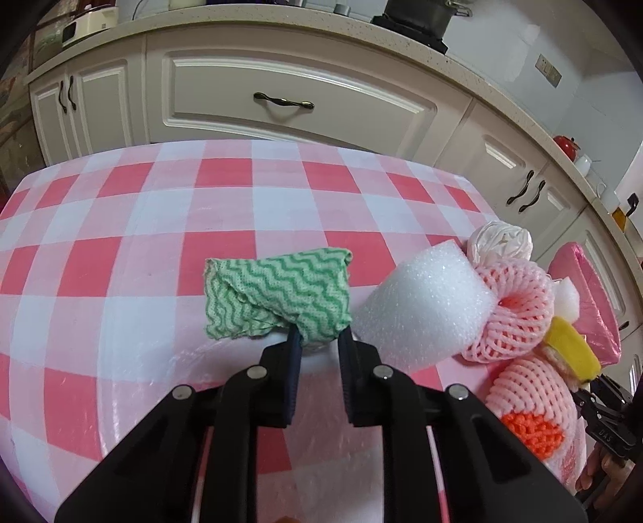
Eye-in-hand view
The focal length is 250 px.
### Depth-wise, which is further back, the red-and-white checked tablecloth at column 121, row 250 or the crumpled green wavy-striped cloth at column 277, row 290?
red-and-white checked tablecloth

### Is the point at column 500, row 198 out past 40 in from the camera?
no

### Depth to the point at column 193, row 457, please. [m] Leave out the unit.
0.050

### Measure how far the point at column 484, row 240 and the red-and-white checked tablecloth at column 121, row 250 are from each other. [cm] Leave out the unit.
33.1

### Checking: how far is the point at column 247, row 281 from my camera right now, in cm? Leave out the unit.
12.4

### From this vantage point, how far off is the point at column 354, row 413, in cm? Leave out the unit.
6.9

